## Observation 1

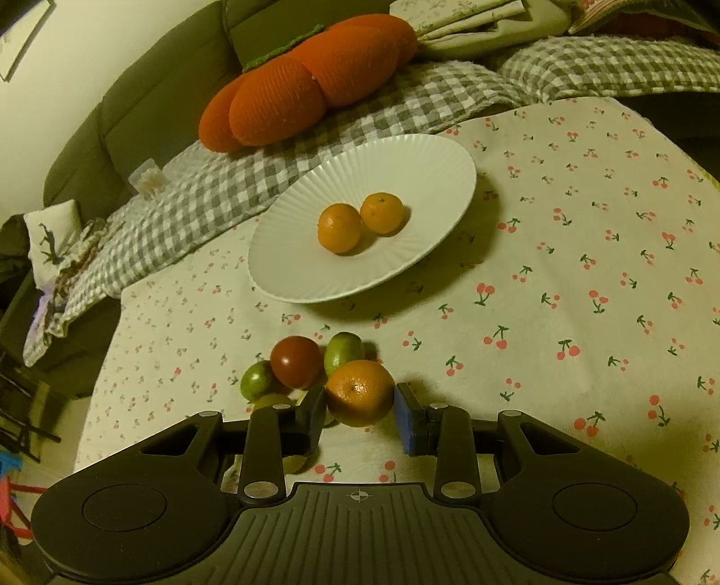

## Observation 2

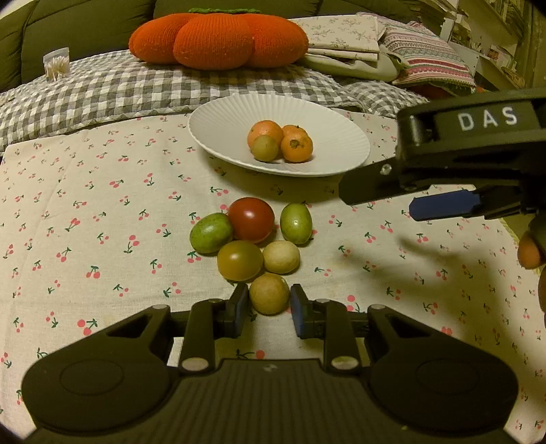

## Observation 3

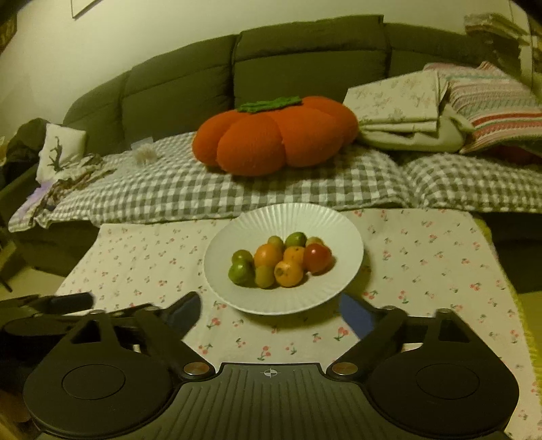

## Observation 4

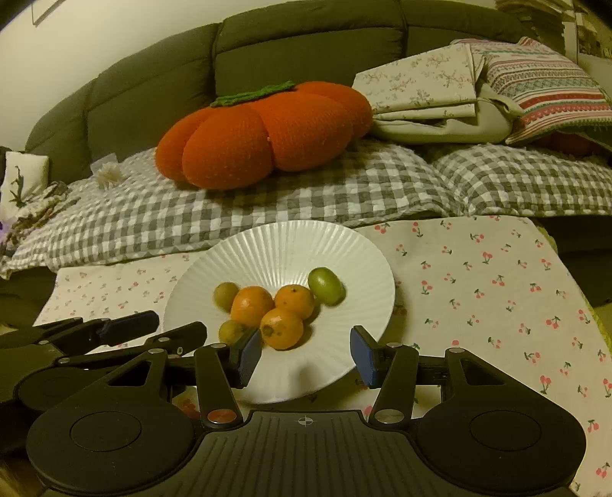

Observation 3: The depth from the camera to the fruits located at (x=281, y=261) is 31 cm.
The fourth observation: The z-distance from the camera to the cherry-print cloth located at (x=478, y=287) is 25 cm.
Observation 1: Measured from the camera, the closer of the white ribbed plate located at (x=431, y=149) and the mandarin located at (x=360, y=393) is the mandarin.
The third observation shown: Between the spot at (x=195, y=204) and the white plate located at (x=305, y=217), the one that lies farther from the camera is the spot at (x=195, y=204).
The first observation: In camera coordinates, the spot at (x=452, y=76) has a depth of 35 cm.
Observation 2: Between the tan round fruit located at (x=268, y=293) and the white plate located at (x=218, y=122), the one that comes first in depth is the tan round fruit.
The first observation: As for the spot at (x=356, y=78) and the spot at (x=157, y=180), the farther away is the spot at (x=157, y=180).
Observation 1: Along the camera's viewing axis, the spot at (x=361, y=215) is 27 cm out.
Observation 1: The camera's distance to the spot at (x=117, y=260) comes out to 49 cm.
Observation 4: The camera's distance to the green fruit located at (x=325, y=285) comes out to 25 cm.
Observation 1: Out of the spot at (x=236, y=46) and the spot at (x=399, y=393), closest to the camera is the spot at (x=399, y=393).
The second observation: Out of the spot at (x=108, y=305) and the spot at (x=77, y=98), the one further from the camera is the spot at (x=77, y=98).
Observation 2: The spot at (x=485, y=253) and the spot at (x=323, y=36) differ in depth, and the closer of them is the spot at (x=485, y=253).
